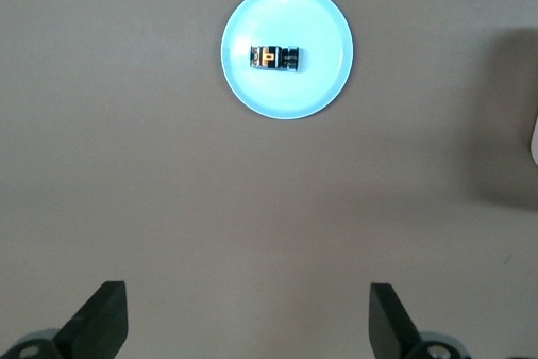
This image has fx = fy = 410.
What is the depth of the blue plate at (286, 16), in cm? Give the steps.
Physical size ≈ 18.5 cm
Edges: (221, 51), (352, 51)
Size in pixels = 352 − 221 = 131 px
Distance = focal length × physical size ÷ size in pixels = 410 × 18.5 ÷ 131 = 57.9 cm
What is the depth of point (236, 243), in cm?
65.1
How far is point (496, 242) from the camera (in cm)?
62.1
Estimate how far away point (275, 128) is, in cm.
61.6
